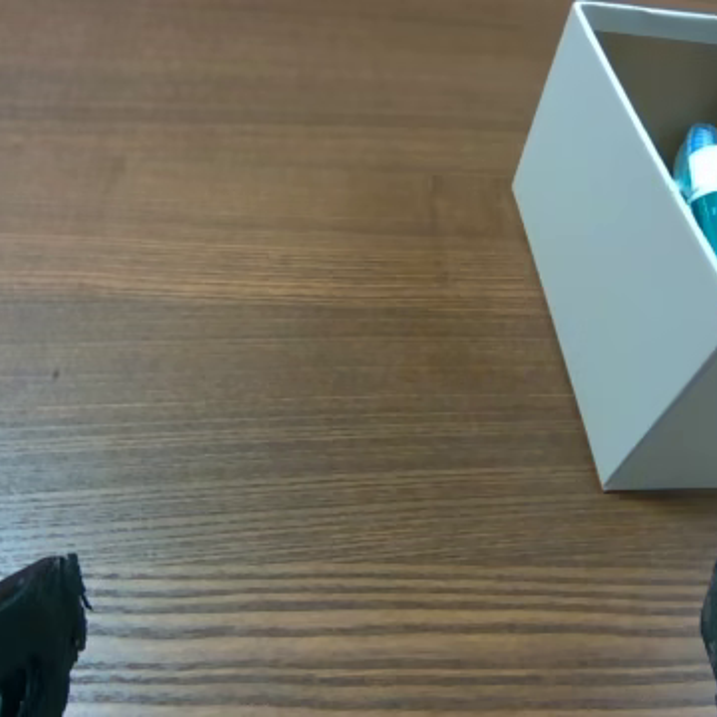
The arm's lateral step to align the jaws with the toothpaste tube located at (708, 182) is 13.4 cm right.
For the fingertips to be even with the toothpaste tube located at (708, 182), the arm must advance 21.4 cm.
